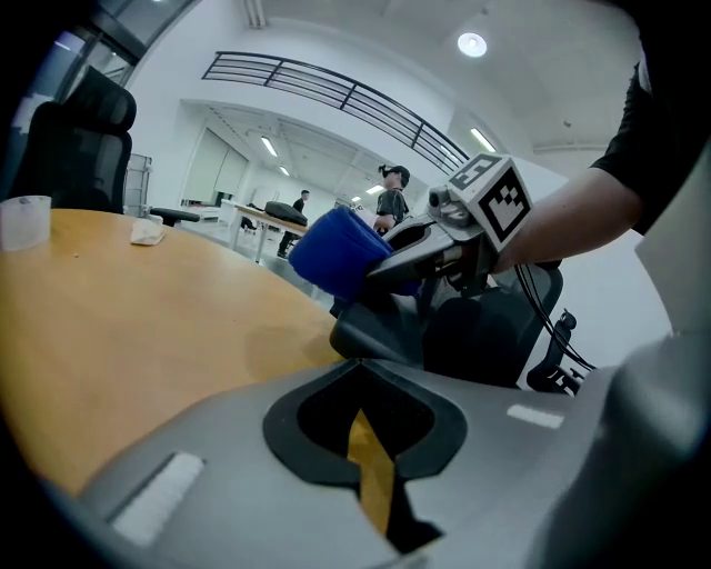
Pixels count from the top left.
Prompt: depth of the armrest at pixel (380, 331)
Response: 14.2 centimeters

Prompt: I want to know how far the cloth at pixel (332, 253) is from the spot at (223, 321).
Response: 14.4 centimeters

Prompt: What's the distance to the cloth at pixel (332, 253) from the camera position?
Response: 17.3 centimeters

